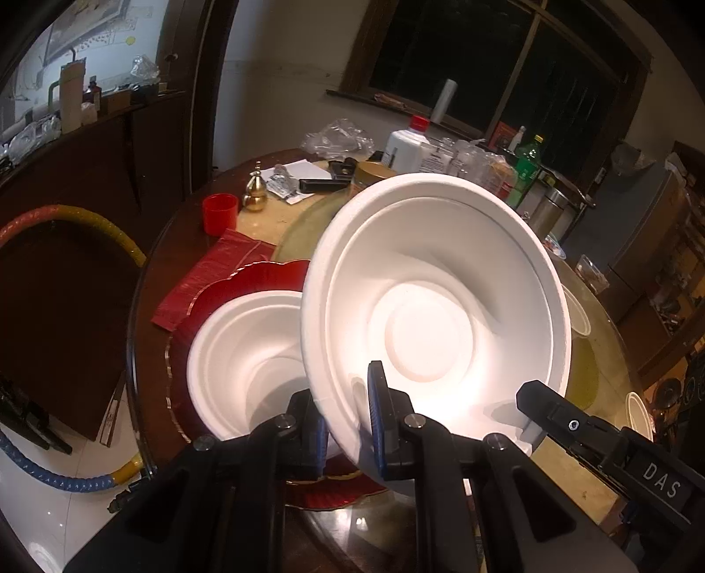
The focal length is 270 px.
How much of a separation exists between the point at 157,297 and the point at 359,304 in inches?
9.88

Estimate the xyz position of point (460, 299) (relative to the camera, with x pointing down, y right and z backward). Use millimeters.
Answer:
(0, 69, -159)

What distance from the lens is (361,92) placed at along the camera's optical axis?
1224 mm

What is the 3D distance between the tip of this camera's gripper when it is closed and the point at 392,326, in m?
0.03

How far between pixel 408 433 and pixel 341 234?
74mm

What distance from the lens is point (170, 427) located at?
176 millimetres

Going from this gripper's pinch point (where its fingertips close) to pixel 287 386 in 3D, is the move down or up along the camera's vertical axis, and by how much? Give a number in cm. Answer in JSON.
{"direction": "down", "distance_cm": 3.3}

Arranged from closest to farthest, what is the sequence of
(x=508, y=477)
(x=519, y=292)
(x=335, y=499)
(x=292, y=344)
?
(x=508, y=477), (x=335, y=499), (x=519, y=292), (x=292, y=344)

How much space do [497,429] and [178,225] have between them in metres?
0.44

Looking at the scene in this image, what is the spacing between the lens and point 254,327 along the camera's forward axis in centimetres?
19.4

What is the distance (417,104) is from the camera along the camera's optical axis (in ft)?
4.09

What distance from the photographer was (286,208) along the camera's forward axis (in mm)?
436

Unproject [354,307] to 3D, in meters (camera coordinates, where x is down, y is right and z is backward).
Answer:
(0.004, 0.002, -0.133)

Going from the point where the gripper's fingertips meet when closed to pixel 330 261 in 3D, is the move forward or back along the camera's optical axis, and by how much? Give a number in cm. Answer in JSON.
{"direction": "back", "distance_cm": 3.1}

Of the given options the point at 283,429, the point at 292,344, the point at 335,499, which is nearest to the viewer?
the point at 283,429

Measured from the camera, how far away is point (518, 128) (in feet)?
3.96

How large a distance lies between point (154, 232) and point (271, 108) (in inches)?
38.12

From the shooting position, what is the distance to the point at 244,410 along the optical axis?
6.65 inches

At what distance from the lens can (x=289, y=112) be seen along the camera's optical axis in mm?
1286

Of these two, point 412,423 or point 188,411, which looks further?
point 188,411

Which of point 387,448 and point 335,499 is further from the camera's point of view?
point 335,499

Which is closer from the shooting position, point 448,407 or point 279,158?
point 448,407

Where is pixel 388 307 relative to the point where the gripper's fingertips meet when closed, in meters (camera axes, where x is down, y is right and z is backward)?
(-0.030, 0.022, -0.017)

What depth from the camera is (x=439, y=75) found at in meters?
1.10

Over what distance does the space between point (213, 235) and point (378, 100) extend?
53.48 inches

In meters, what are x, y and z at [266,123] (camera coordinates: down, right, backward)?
(-1.055, -0.500, -1.341)
